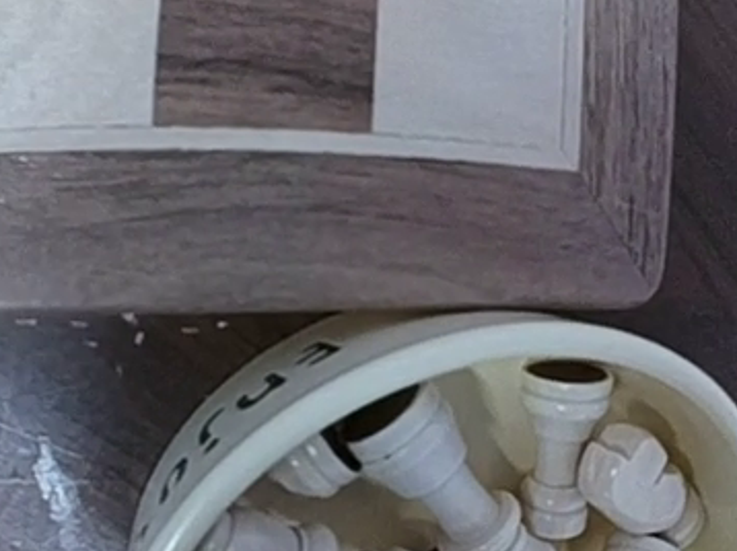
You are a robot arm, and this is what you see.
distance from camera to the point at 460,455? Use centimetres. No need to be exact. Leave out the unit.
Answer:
11
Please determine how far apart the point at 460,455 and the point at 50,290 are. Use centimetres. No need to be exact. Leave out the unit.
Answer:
7
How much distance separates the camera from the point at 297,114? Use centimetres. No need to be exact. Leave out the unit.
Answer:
10
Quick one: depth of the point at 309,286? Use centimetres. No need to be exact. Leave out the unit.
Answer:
10
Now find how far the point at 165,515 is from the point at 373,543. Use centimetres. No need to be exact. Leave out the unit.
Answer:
4
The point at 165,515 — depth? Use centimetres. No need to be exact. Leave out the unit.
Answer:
9
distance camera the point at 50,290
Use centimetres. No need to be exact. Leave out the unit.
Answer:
9
